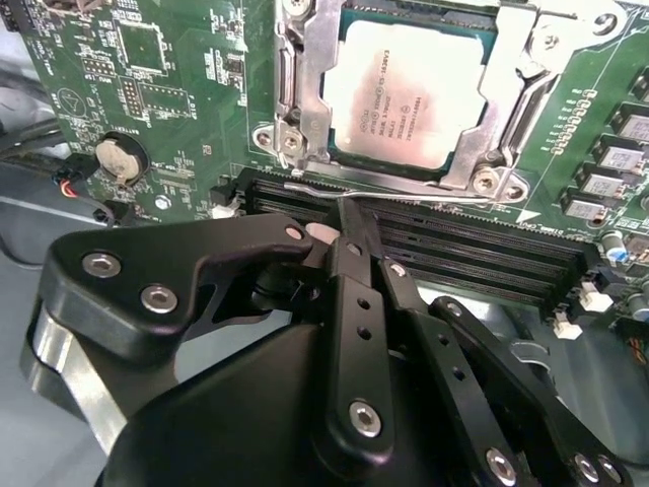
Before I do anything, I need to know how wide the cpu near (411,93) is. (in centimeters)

About 4.9 cm

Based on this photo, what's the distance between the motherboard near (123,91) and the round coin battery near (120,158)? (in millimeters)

About 30 mm

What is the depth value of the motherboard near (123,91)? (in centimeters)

About 15.8 cm

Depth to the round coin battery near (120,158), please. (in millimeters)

About 175 mm

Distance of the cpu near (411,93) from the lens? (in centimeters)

About 12.3 cm

